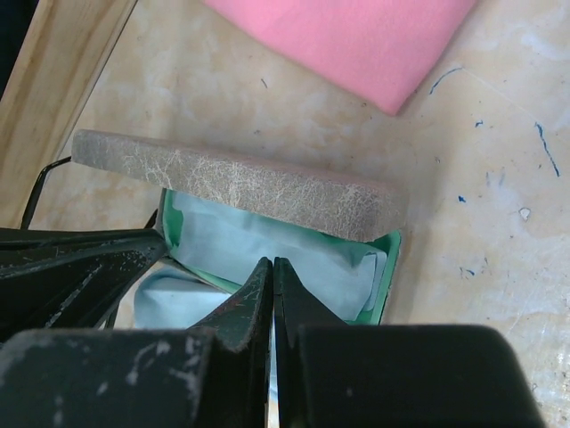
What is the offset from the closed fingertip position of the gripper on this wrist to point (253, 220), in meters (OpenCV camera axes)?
(-0.013, -0.018, 0.040)

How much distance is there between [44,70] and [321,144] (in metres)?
0.227

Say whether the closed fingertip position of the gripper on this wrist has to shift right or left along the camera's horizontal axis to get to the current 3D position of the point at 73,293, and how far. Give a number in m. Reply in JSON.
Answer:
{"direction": "left", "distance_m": 0.103}

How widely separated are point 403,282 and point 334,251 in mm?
43

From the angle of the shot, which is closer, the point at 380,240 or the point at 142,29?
the point at 380,240

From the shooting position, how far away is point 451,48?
16.5 centimetres

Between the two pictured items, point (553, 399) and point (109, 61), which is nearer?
point (553, 399)

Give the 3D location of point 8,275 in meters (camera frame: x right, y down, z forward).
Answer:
(-0.115, 0.024, 0.144)

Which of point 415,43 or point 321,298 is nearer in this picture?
point 415,43

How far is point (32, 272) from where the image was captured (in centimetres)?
15.3

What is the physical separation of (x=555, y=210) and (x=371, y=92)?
0.312 feet

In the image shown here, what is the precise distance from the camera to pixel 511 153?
15.4 cm

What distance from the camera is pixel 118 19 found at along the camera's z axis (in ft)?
0.895

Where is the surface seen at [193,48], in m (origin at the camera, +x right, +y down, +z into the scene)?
(-0.064, -0.119, 0.244)

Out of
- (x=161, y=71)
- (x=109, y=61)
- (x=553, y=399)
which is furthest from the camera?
(x=109, y=61)

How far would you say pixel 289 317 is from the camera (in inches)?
3.31

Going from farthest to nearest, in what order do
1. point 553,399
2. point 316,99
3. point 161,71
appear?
point 161,71, point 316,99, point 553,399

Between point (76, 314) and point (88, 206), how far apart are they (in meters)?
0.157

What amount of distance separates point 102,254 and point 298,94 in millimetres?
139

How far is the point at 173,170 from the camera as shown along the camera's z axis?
139 millimetres

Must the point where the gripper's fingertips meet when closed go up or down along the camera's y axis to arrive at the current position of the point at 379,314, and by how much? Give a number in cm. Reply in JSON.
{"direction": "down", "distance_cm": 2.6}

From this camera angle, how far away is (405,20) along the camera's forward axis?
6.09 inches

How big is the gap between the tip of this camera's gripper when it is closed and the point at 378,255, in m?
0.052

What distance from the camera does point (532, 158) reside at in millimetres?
150

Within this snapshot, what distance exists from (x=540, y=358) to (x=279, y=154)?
0.164 metres

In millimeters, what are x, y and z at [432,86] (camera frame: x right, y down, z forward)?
(72, -64, 169)

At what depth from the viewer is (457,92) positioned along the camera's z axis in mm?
164
